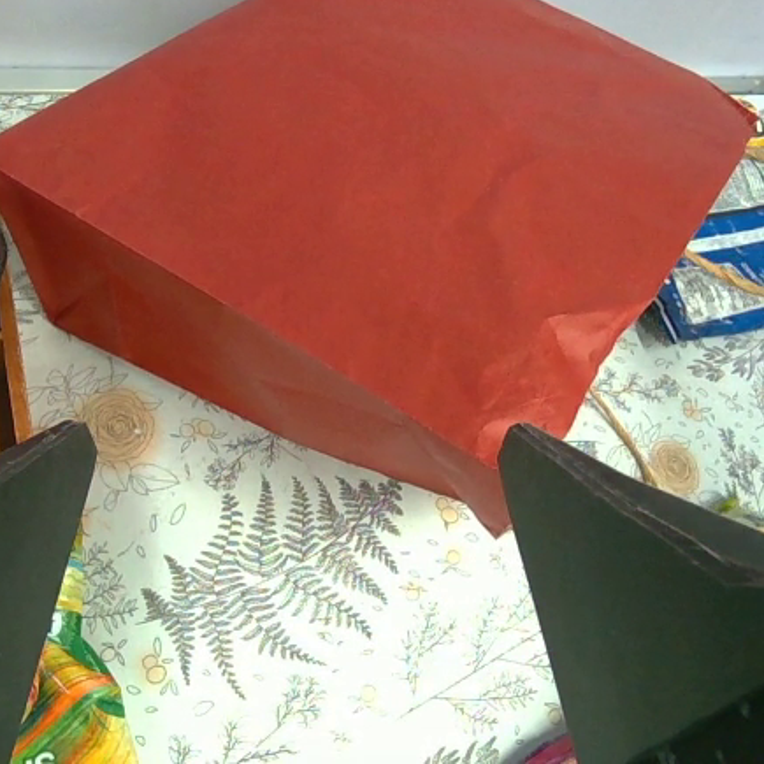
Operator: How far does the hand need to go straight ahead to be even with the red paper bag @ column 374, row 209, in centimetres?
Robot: 13.1
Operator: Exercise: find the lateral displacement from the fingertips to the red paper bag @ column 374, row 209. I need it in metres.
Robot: right 0.029
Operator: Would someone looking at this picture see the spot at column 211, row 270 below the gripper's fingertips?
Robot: no
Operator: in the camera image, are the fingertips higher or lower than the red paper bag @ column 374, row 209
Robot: lower
